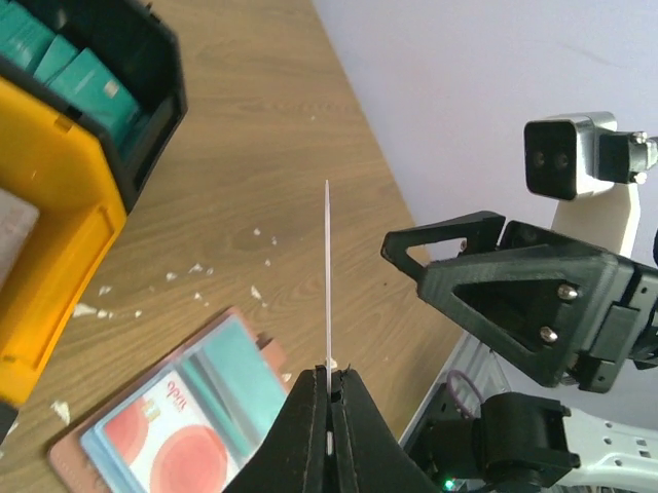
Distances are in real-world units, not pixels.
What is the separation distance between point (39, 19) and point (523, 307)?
0.360 m

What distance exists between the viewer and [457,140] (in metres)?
0.644

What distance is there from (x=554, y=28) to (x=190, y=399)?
63.1 cm

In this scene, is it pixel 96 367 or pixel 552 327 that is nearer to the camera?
pixel 552 327

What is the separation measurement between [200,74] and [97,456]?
34.4 cm

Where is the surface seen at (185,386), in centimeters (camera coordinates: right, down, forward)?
(-9.6, 9.2, 27.1)

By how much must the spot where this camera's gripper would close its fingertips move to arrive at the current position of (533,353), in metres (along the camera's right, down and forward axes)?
(0.092, 0.012, 0.086)

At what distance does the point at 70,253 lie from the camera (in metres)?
0.217

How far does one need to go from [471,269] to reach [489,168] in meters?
0.513

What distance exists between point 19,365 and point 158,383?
90mm

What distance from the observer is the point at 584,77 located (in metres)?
0.539

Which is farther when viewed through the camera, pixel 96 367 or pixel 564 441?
pixel 564 441

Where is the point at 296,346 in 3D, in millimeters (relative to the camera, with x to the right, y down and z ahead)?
(-29, 90, 378)

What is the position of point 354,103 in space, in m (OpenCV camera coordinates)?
(0.043, -0.239, 0.652)

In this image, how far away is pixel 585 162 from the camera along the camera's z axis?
197 mm

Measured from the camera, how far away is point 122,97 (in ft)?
0.988

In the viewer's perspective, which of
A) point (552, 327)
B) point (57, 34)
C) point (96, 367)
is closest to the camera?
point (552, 327)

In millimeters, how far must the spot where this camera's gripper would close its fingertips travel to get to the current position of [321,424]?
29

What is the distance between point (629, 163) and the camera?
0.188 meters

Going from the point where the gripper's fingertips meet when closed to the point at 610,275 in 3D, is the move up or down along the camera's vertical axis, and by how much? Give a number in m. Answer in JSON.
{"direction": "up", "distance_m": 0.024}

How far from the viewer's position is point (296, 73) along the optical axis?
0.544 metres

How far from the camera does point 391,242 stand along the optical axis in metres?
0.228

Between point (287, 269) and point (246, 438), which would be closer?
point (246, 438)

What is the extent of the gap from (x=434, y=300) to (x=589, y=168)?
0.346ft

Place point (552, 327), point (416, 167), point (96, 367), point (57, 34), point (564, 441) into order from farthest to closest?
point (416, 167) > point (564, 441) > point (57, 34) > point (96, 367) > point (552, 327)

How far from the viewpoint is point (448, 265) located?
17.5cm

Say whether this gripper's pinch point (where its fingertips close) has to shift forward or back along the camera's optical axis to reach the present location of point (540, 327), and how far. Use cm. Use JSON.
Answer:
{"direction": "forward", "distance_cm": 9.0}
